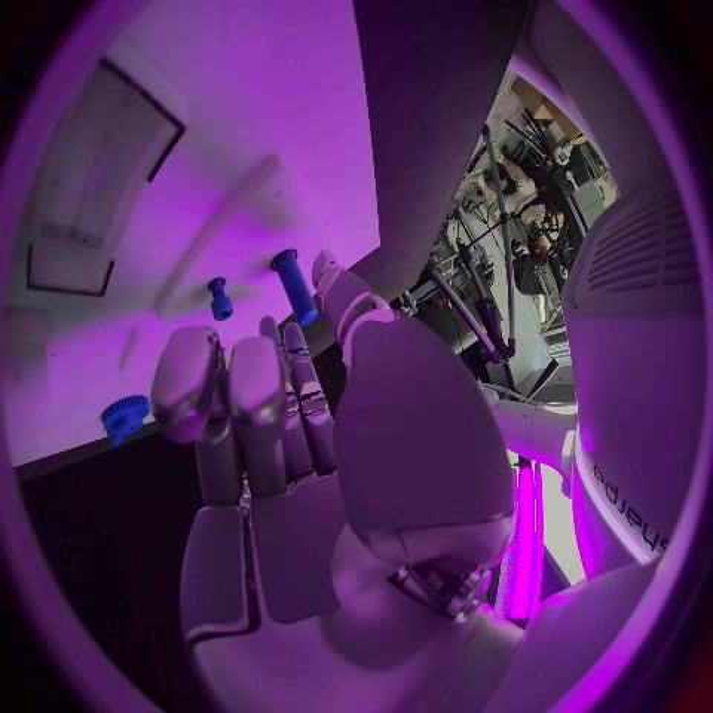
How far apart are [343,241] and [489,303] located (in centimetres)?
58.2

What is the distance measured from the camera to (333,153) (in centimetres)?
9.0

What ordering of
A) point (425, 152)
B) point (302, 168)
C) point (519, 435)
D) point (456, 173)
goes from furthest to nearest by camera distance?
point (519, 435) → point (456, 173) → point (425, 152) → point (302, 168)

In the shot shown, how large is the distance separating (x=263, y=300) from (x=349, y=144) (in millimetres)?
125

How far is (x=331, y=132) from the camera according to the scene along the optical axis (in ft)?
0.26

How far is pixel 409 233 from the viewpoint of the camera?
252 mm

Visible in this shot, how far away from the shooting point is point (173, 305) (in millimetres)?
97

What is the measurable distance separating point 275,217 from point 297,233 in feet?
0.09

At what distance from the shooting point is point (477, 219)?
7.547 feet

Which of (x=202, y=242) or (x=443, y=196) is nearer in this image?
(x=202, y=242)

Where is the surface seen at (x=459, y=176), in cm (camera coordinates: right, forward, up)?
(12.4, 17.4, 16.4)

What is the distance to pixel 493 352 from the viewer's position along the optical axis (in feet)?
1.86

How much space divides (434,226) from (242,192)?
0.29m

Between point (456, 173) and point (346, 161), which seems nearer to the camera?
point (346, 161)

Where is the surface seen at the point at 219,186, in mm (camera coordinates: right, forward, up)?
(-59, 66, 61)

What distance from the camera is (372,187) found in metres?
0.13

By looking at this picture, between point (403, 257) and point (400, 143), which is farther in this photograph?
point (403, 257)

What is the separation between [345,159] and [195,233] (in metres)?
0.09

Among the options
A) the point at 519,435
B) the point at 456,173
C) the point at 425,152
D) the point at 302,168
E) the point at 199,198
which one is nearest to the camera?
the point at 199,198

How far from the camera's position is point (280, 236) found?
0.12 m

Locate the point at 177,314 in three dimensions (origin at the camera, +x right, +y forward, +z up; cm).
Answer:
(-11.8, 10.5, 2.2)

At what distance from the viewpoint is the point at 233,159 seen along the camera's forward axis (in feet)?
0.20

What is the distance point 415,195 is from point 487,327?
23.65 inches
